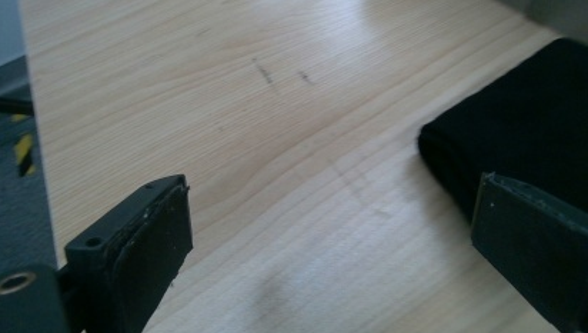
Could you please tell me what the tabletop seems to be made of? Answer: The tabletop seems to be made of light wood or a wood-effect laminate.
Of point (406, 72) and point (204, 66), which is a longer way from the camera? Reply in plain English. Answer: I think point (204, 66).
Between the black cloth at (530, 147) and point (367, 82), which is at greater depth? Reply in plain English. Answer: The farther one is point (367, 82).
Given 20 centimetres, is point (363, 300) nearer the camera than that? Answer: Yes
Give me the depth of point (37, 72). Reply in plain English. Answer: Looks like 25.4 centimetres.
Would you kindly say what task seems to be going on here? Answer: The open gripper seems to be handling or getting ready to handle a folded black cloth, though the exact task isn't clear.
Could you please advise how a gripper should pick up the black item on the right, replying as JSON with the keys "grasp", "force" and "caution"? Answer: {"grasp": "pinch the folded layers together near the rounded edge", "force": "gentle but firm", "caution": "lift slowly so that it does not slip or unfold, and avoid scraping the surface below"}
